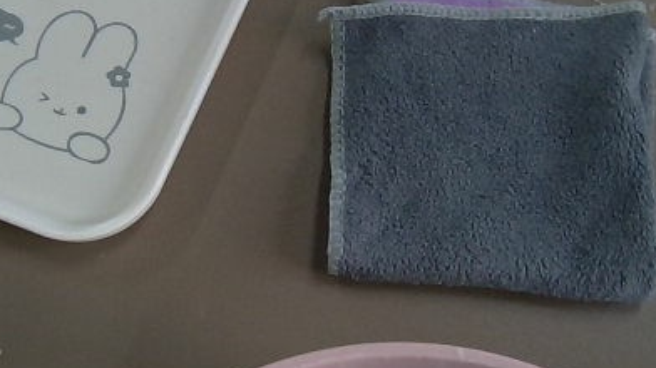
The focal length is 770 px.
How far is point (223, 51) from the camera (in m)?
0.319
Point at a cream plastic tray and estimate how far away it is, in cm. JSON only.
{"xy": [2, 9], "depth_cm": 34.1}
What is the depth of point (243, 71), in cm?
32.7
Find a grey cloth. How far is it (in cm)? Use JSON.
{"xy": [492, 126], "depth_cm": 30.5}
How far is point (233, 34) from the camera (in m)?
0.333
